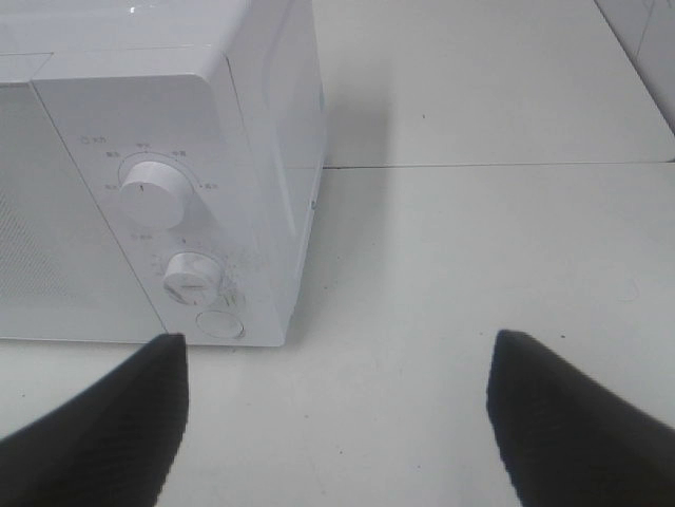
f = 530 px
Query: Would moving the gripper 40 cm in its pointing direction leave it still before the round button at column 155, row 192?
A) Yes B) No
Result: B
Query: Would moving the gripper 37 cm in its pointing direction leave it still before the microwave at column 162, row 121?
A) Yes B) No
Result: B
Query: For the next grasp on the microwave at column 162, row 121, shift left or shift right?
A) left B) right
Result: A
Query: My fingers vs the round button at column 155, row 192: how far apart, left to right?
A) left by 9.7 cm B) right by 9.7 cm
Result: A
